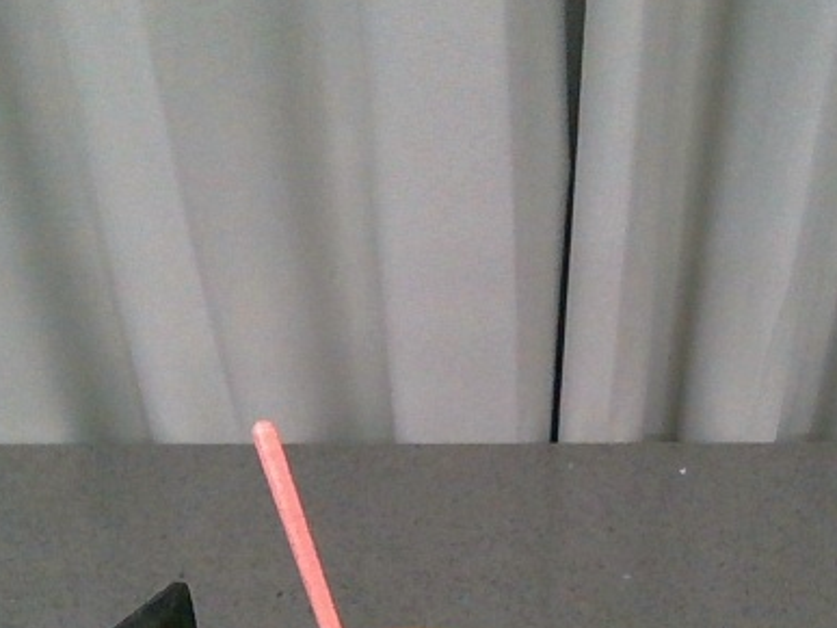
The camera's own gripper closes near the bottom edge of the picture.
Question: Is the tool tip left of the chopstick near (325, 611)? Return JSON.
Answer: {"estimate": false}

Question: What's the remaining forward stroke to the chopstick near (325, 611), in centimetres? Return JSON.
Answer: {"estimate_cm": 15.1}

